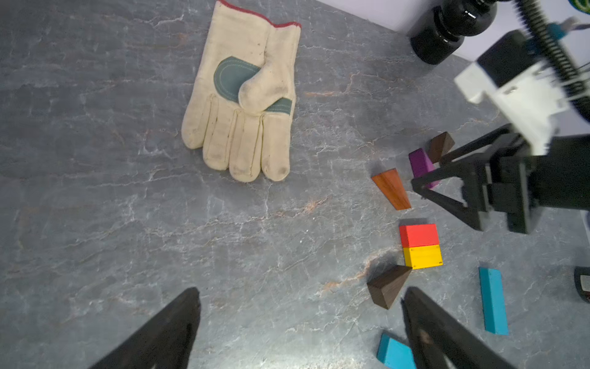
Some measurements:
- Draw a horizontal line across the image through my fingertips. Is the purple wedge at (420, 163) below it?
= no
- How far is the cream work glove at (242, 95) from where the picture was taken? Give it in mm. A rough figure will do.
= 262
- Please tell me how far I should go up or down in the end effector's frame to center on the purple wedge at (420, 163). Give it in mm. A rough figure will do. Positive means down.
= 41
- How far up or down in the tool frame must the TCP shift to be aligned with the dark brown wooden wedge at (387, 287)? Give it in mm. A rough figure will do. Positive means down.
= 142
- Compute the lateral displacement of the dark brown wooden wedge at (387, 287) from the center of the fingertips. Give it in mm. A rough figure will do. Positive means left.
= -114
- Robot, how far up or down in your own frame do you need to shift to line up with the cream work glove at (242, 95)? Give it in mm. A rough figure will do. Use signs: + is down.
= -61
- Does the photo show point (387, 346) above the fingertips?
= no
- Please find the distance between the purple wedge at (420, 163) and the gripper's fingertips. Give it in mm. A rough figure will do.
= 330
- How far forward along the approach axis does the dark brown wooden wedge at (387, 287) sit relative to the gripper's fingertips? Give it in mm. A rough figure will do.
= 116
